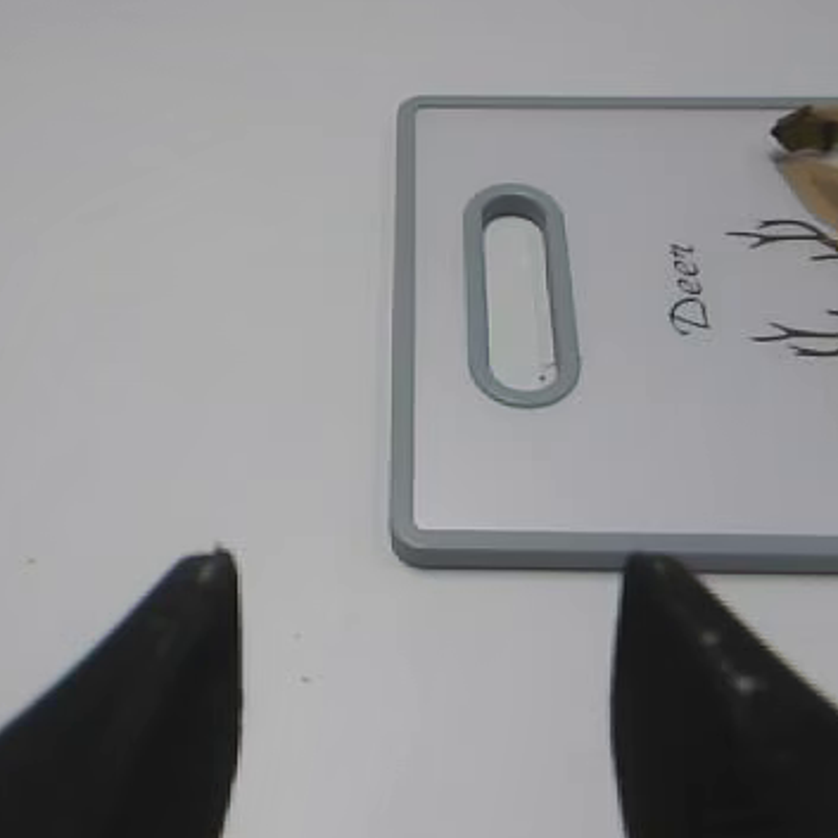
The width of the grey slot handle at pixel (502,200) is 40 millimeters.
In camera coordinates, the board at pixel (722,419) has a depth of 404 millimeters.
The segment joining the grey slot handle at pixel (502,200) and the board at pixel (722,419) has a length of 130 millimeters.
